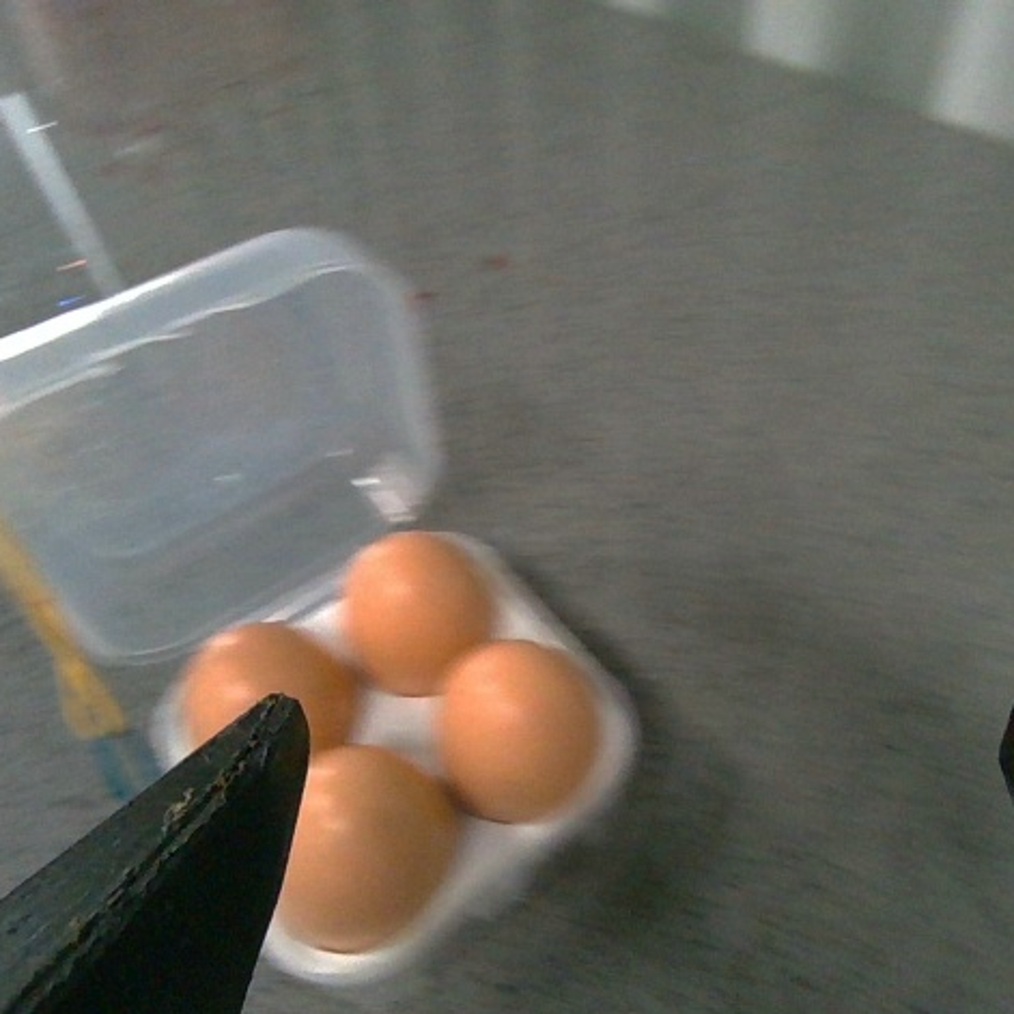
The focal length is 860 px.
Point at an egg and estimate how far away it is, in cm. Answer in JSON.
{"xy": [517, 720], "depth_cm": 19.2}
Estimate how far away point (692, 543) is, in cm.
29.8
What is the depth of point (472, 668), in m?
0.20
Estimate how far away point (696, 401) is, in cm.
34.7
